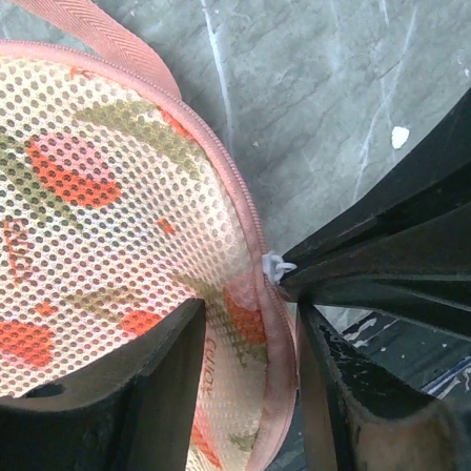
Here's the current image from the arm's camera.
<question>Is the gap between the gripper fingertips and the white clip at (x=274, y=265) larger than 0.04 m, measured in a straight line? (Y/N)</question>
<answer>N</answer>
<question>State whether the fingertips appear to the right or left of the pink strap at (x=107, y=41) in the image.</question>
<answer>right</answer>
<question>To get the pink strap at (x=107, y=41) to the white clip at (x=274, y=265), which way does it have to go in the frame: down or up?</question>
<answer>down</answer>
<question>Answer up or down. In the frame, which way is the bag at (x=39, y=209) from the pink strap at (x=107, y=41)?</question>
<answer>down</answer>
